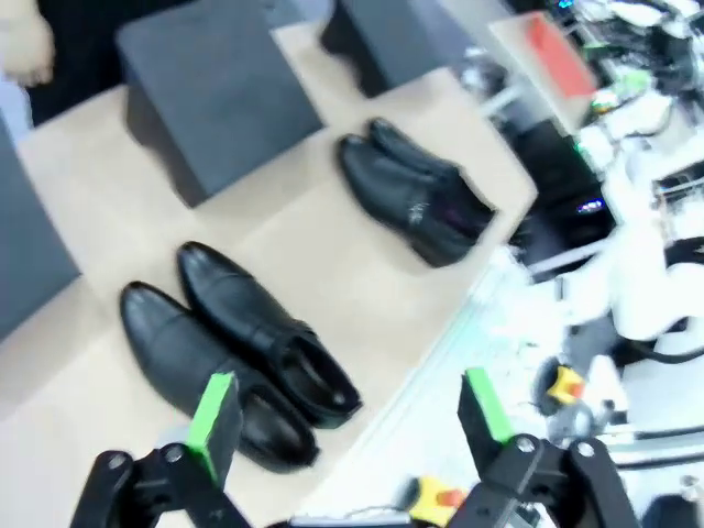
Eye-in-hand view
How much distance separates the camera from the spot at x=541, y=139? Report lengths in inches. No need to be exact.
Roughly 72 in.
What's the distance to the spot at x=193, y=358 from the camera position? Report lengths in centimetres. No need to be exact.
Roughly 37 cm.
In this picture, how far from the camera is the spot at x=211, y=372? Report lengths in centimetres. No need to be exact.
Roughly 36 cm.
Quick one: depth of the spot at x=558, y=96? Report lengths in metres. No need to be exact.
Roughly 1.59 m.
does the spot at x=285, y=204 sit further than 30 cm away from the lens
Yes.
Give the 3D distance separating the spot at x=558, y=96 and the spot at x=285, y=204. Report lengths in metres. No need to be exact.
Roughly 1.66 m.
